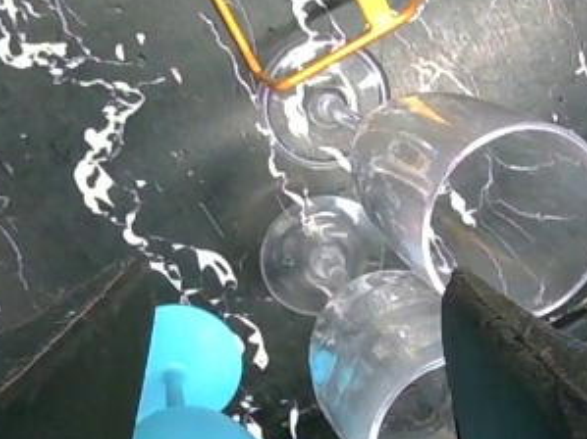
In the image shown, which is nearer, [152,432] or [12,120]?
[152,432]

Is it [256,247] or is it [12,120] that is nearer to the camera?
[12,120]

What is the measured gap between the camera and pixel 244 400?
43.0 centimetres

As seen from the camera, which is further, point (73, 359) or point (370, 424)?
point (370, 424)

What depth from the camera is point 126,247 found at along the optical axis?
1.283ft

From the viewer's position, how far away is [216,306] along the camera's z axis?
41.0cm

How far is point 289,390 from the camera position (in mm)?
434

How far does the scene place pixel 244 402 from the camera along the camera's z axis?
43.1 cm

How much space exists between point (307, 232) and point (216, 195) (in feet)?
0.169

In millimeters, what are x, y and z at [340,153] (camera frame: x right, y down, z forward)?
(25, -34, 399)

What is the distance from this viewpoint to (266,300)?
415 millimetres

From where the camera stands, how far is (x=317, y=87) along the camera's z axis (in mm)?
385

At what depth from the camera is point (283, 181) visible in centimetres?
39.7

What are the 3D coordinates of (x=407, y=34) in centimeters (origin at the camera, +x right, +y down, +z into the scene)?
(5.8, -9.4, 38.7)

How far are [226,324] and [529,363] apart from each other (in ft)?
1.073

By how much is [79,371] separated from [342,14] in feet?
0.992

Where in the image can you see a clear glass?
(395, 389)

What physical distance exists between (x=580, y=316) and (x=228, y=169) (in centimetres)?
23.1
